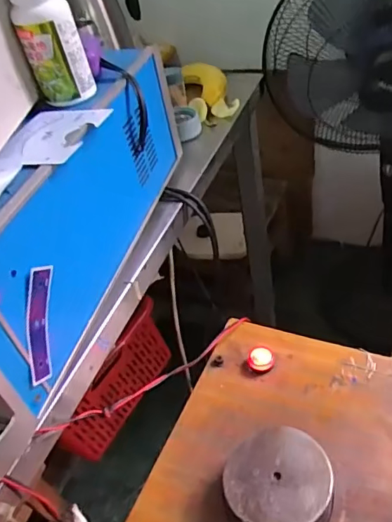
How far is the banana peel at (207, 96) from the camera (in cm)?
79.6
